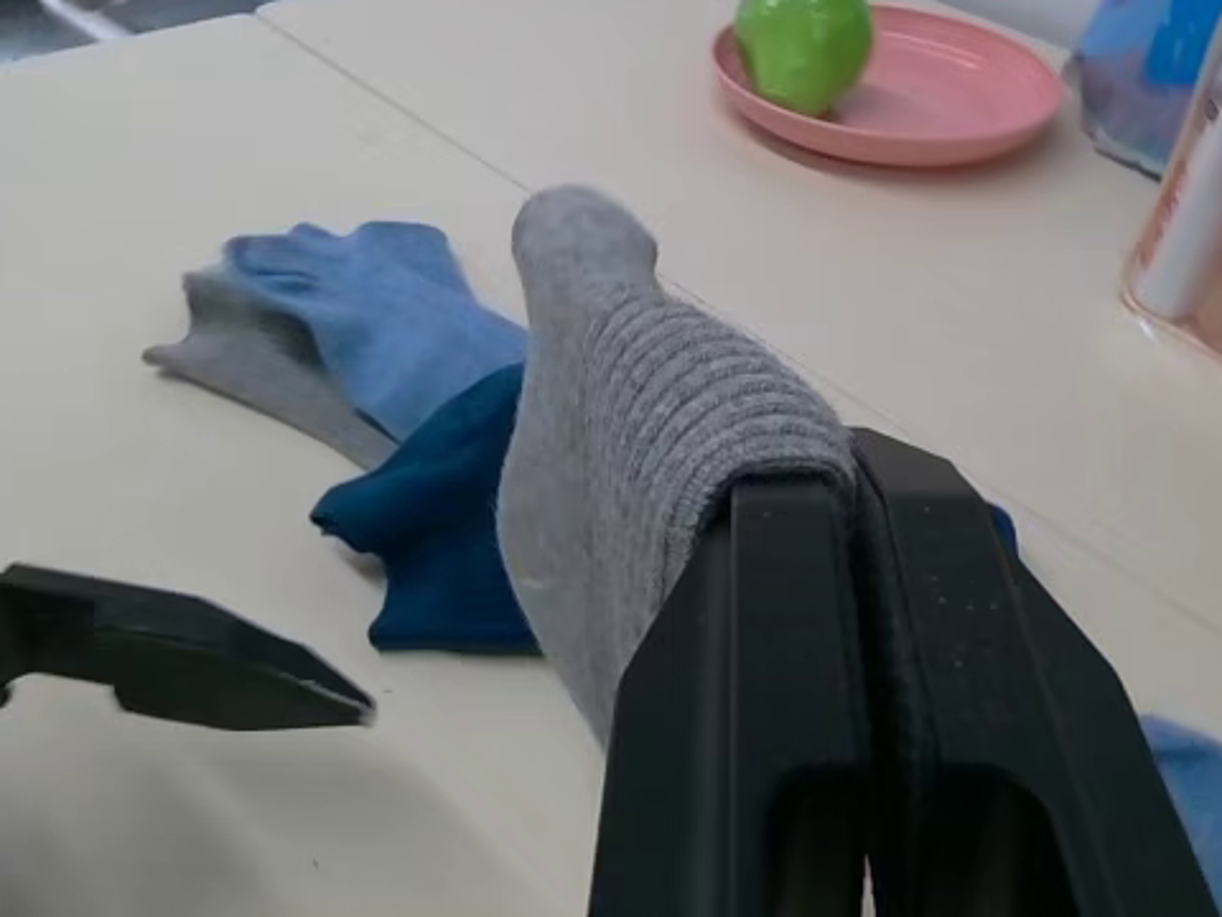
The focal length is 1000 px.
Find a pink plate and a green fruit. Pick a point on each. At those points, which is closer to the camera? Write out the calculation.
Pink plate: at (912, 98), depth ≈ 57.2 cm
Green fruit: at (805, 29), depth ≈ 50.9 cm
Depths: 50.9 < 57.2
Closer to the camera: green fruit
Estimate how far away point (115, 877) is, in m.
0.212
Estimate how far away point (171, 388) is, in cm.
33.4
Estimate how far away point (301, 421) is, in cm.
32.4
